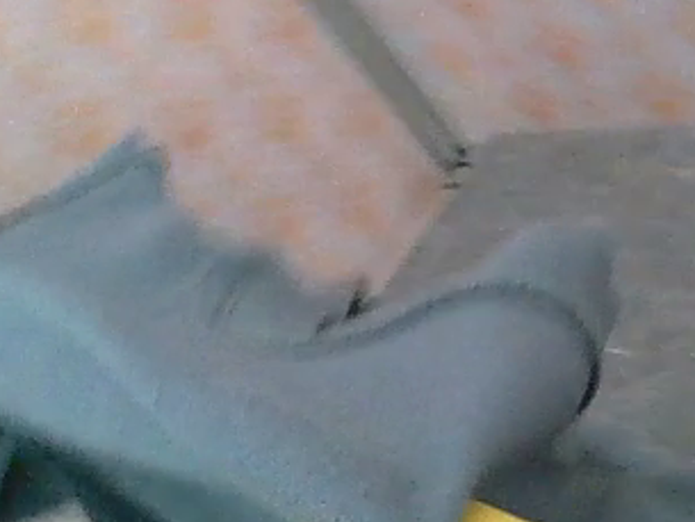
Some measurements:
| measured depth of the point at (623, 274) | 63.3cm |
| the point at (484, 142) z distance from camera | 88.9cm |
| the point at (623, 274) to the point at (484, 142) straight line | 29.3cm |
| distance from camera to the point at (265, 133) | 84.6cm |
